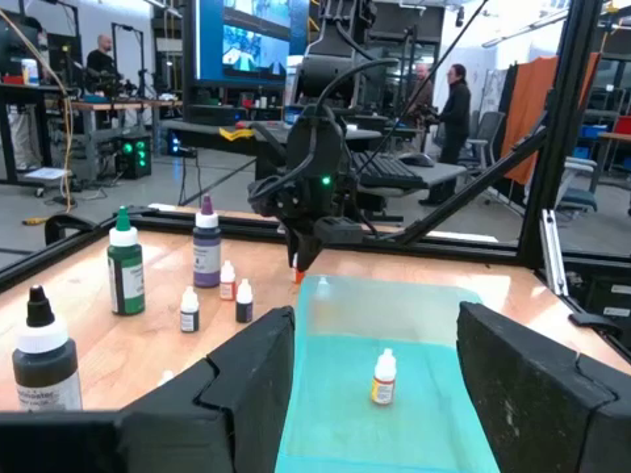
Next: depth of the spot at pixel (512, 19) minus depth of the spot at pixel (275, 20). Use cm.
Along the optical axis, the spot at pixel (512, 19) is offset behind the spot at pixel (275, 20) by 244.6 cm.
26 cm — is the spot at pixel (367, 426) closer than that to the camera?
no
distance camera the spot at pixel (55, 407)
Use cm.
Measured from the camera, the spot at pixel (55, 407) is 29.6 cm away.
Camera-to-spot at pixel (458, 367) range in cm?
From where the picture was taken, the spot at pixel (458, 367) is about 45.0 cm away.
